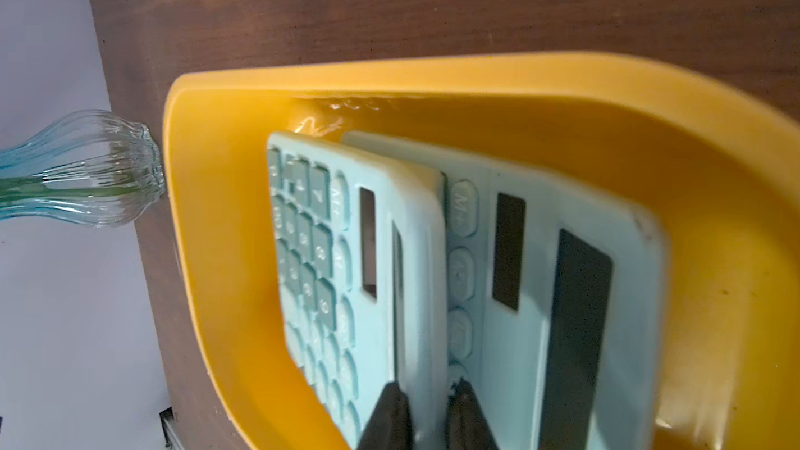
Calculate the end-effector-frame translation, excluding approach, that aligns the gripper with the calculator @ column 557, row 253.
A) 3.1 centimetres to the right, 3.6 centimetres down
B) 3.1 centimetres to the right, 3.6 centimetres up
C) 3.1 centimetres to the left, 3.6 centimetres up
D) 3.1 centimetres to the left, 3.6 centimetres down
B)
From where this photo was taken, how far away is the calculator @ column 557, row 253?
A) 8.9 centimetres
B) 19.0 centimetres
A)
